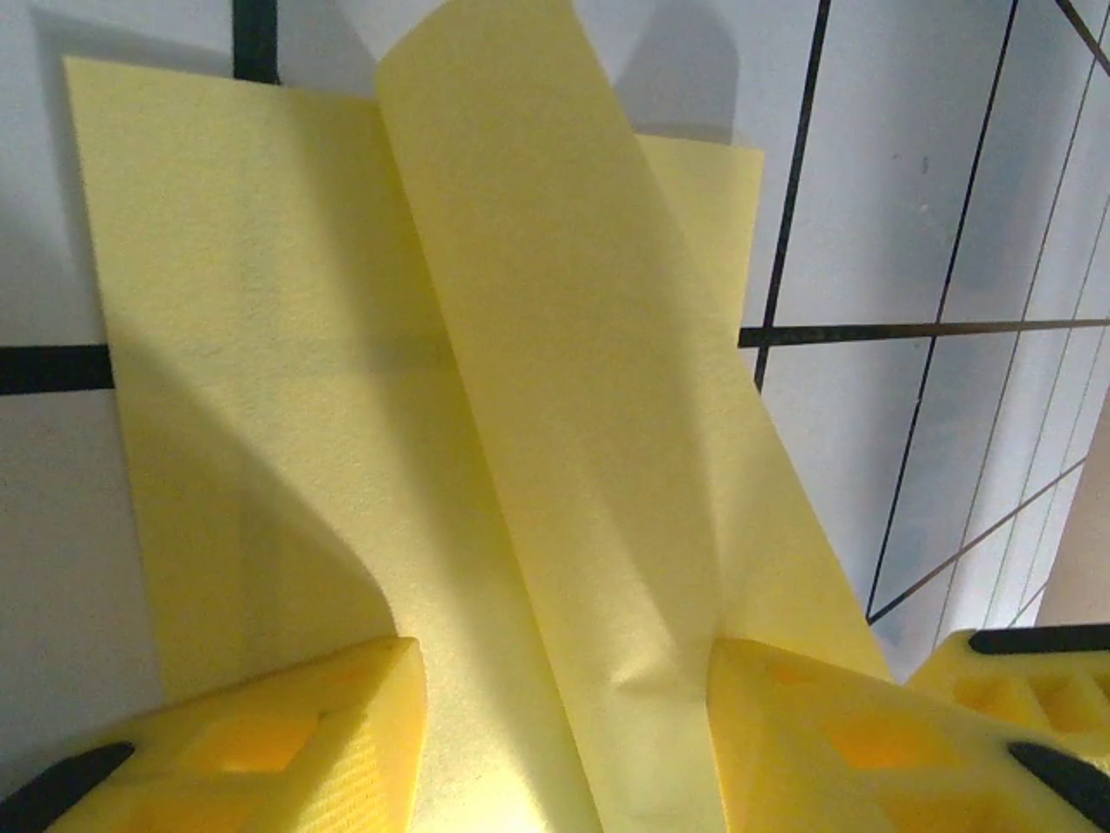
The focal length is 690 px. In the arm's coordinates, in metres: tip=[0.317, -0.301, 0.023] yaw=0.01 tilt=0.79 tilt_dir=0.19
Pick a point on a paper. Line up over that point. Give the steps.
Paper: at (299, 429)
Going straight down, the gripper lands at: (562, 670)
Offset right in the picture ≈ -0.026 m
Offset up in the picture ≈ 0.037 m
Picture right, in the arm's axes = (cos(yaw), sin(yaw)) = (cos(0.01), sin(0.01)) = (1.000, 0.010)
Picture up, in the arm's axes = (-sin(yaw), cos(yaw)) = (-0.010, 1.000)
Move = offset right × picture right + offset up × picture up = -0.026 × (1.000, 0.010) + 0.037 × (-0.010, 1.000) = (-0.026, 0.037) m
Goal = tip + move = (0.317, -0.301) + (-0.026, 0.037) = (0.291, -0.264) m
Length of the move = √((-0.026)² + 0.037²) = 0.045 m
Lined up before the move (within 0.02 m)? 0.045 ≥ 0.02, so no
